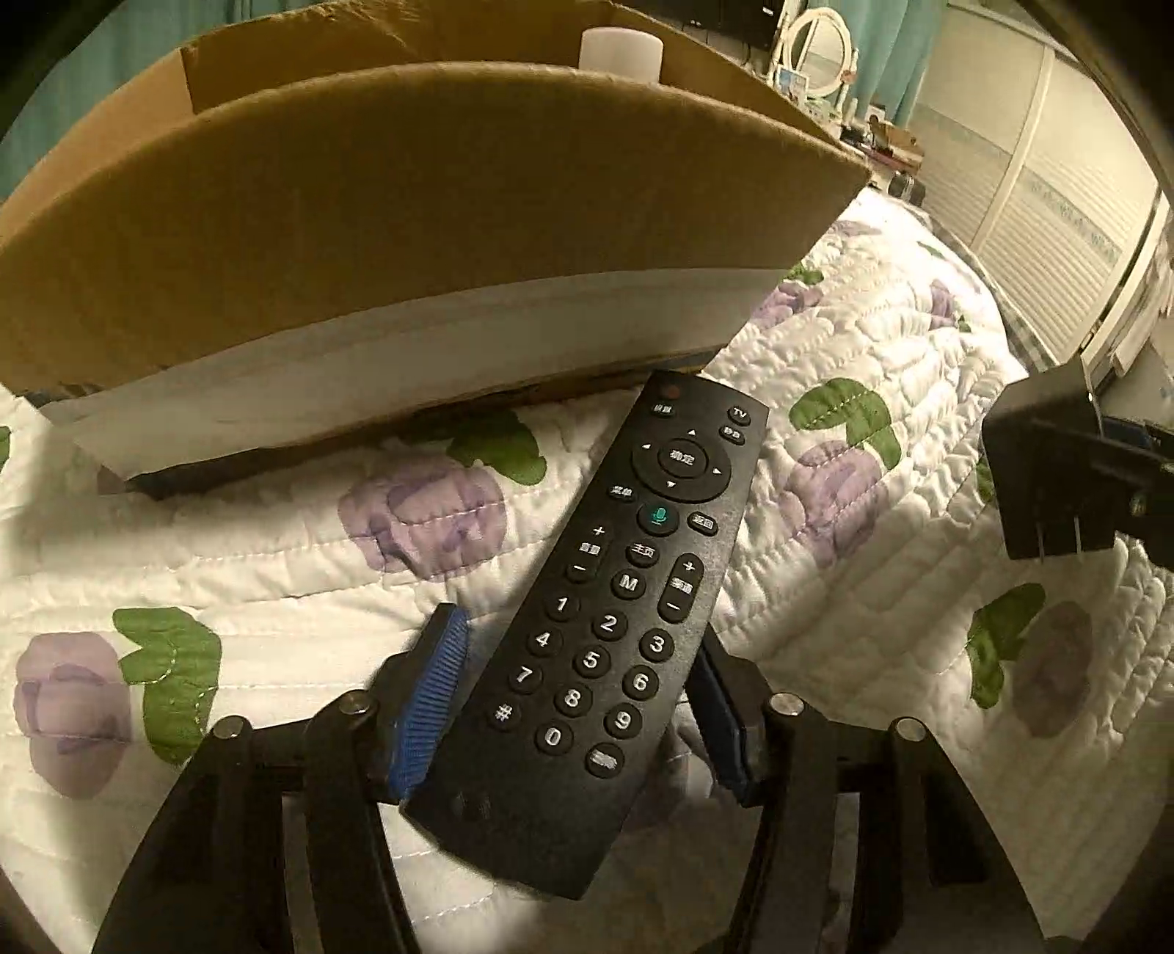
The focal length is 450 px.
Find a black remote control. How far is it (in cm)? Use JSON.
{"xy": [536, 776], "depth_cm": 7.4}
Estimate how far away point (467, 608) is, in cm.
10.8
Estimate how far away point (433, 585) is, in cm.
10.9
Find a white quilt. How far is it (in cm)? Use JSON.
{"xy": [874, 591], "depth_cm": 10.1}
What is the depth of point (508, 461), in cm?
11.9
